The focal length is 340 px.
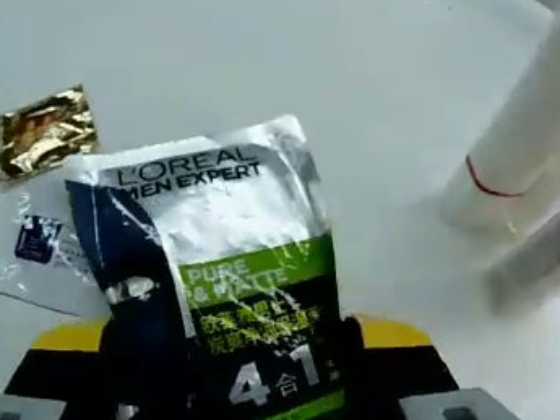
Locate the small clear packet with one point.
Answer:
(39, 255)

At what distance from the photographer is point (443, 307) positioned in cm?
14.9

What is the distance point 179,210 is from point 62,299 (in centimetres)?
6.4

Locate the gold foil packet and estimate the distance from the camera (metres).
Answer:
[44, 132], 0.155 metres

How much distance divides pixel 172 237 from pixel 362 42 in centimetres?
23.0

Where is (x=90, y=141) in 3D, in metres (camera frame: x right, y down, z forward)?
(-0.099, -0.035, 0.158)

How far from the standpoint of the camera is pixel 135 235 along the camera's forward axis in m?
0.132

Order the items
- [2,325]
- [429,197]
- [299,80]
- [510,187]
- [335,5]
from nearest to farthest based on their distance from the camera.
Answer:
[2,325] → [510,187] → [429,197] → [299,80] → [335,5]

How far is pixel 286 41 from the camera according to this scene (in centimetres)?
24.1

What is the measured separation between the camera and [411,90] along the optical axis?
23.7cm

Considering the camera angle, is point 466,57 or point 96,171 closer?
point 96,171

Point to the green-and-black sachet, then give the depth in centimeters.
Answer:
(210, 318), 12.1 centimeters

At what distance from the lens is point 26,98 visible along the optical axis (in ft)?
0.551

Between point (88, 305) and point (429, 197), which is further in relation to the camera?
point (429, 197)

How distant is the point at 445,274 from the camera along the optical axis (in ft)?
0.519

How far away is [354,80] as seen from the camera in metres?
0.227

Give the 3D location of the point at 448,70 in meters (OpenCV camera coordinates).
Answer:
(0.161, -0.121, 0.271)

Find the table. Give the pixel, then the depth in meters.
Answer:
(203,4), 0.257 meters

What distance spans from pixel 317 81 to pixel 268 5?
11.8 cm

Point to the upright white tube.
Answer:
(554,85)

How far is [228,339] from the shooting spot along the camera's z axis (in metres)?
0.118

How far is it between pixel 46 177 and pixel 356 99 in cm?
19.2
